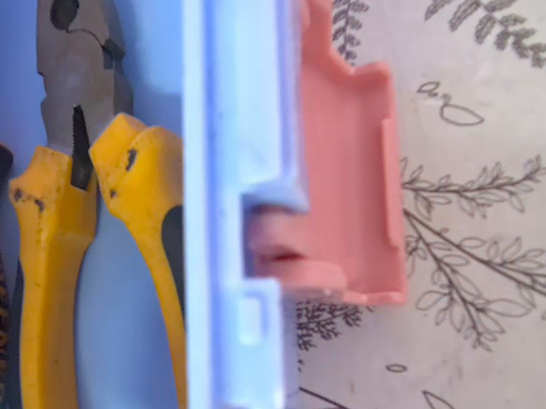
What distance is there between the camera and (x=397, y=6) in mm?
133

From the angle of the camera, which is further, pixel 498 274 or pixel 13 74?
pixel 13 74

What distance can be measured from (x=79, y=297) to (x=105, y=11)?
0.07 m

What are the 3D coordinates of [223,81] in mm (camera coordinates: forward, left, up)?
(73, 8, 16)

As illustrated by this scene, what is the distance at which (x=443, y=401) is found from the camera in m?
0.11

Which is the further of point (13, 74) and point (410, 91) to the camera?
point (13, 74)

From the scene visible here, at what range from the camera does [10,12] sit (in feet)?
0.51

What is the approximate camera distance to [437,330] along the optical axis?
0.377 feet

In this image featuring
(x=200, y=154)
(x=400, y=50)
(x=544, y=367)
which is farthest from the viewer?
(x=400, y=50)

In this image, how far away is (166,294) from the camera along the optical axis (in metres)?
0.11

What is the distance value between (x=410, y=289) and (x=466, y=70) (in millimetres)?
47

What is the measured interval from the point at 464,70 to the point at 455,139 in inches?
0.58

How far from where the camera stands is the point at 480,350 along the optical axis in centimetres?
11.3

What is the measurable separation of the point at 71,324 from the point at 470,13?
118mm

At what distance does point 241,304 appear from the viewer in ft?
0.22

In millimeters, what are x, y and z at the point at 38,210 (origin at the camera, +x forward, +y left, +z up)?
(119, 60, -1)

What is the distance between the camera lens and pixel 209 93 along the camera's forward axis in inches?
2.88

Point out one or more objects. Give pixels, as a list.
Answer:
- pink latch (343, 191)
